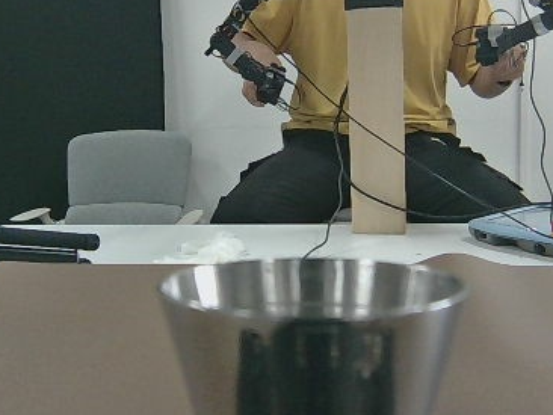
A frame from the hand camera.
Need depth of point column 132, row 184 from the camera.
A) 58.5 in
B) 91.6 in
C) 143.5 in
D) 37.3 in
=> B
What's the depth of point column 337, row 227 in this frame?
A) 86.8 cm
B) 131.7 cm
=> B
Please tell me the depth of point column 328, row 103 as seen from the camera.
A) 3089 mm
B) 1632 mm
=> B
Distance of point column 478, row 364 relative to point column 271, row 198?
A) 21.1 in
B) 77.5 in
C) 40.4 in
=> C
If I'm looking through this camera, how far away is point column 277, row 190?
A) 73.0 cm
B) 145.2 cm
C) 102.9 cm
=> B
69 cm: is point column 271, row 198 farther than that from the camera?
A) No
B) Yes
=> B
